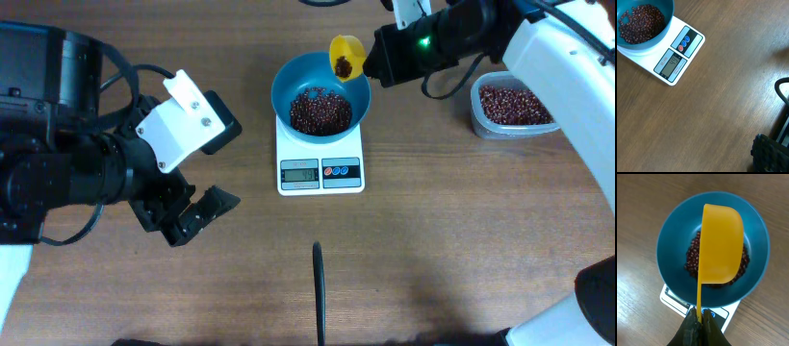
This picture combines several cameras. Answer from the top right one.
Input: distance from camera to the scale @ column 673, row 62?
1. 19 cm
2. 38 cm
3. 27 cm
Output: 2.
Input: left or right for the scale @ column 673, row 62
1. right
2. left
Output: 2.
